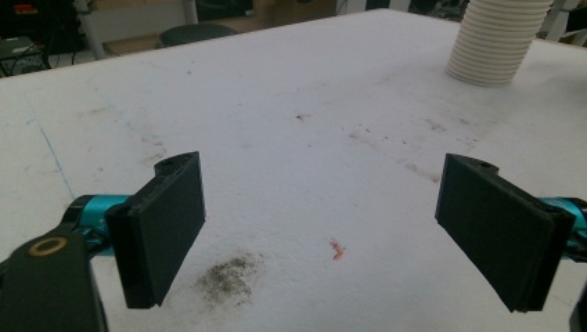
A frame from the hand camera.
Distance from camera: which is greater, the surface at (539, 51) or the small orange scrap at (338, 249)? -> Probably the surface at (539, 51).
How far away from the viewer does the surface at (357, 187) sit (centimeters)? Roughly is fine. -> About 19 cm.
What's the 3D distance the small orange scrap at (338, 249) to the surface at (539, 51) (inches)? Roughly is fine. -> Close to 21 in.
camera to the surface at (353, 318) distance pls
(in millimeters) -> 124 mm or so.
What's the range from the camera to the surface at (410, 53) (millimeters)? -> Maybe 436 mm.
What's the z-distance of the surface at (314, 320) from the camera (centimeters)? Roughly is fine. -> It's 12 cm away.
